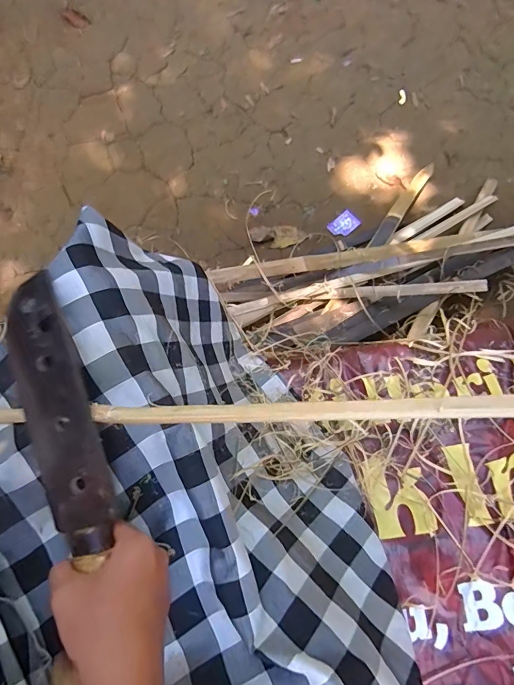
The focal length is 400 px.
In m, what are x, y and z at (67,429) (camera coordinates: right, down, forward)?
(-0.158, 0.073, 0.332)

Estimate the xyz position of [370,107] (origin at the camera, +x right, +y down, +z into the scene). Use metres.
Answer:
(0.340, -0.705, 1.192)

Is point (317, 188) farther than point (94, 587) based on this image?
Yes

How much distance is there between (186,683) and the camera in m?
0.341

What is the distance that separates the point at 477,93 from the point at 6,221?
145.3cm

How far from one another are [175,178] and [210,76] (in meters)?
0.353

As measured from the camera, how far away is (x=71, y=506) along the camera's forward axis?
32.8cm

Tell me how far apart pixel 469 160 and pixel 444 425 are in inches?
36.77

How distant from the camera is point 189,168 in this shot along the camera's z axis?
118.3cm

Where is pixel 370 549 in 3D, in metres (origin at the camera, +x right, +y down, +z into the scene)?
(0.131, 0.239, 0.460)

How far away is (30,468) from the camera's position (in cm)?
35.6

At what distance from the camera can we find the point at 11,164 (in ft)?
3.964

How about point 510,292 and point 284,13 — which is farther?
point 284,13

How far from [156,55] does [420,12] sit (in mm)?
840

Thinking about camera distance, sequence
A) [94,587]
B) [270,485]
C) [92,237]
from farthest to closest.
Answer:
[270,485]
[92,237]
[94,587]

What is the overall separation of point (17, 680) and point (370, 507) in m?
0.393

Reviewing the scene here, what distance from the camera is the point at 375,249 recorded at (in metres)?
0.934

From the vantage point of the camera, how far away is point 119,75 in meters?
1.249

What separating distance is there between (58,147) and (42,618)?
127.2 centimetres

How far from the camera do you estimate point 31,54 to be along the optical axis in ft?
4.213

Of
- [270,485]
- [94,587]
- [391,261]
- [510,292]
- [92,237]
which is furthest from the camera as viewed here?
[510,292]

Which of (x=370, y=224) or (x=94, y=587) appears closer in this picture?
(x=94, y=587)

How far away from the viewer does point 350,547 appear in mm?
458
